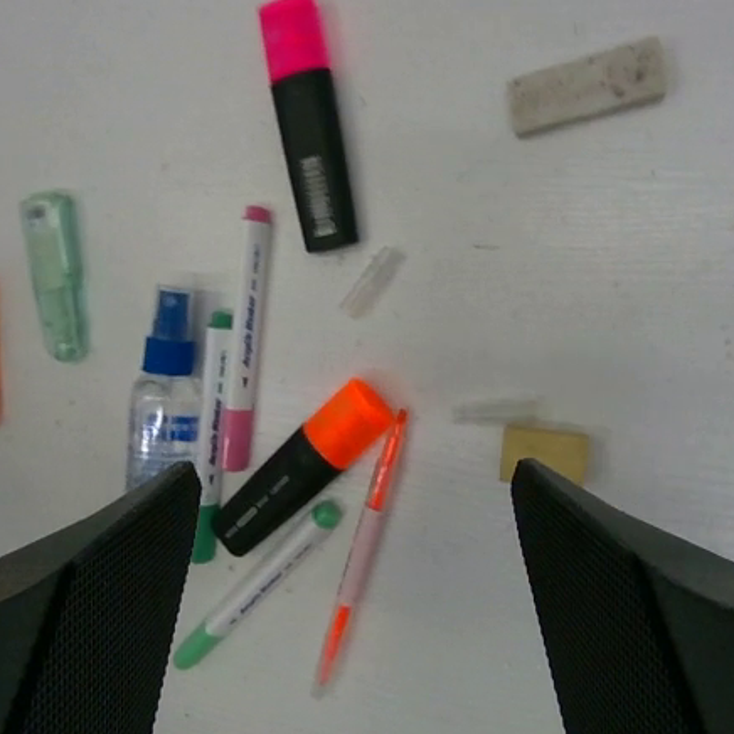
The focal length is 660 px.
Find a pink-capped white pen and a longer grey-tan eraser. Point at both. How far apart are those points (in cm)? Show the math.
Pink-capped white pen: at (244, 337), depth ≈ 29.9 cm
Longer grey-tan eraser: at (588, 85), depth ≈ 23.8 cm
Difference in the image plane ≈ 16.0 cm
Depth difference = 29.9 - 23.8 = 6.1 cm
Straight-line distance = √(difference in the image plane² + depth difference²) = √(16.0² + 6.1²) = 17.1 cm
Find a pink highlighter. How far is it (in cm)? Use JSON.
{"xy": [308, 133], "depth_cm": 27.2}
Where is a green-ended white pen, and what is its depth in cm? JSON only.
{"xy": [256, 586], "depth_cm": 30.9}
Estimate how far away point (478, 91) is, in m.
0.261
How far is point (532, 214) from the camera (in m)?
0.259
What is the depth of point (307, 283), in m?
0.295
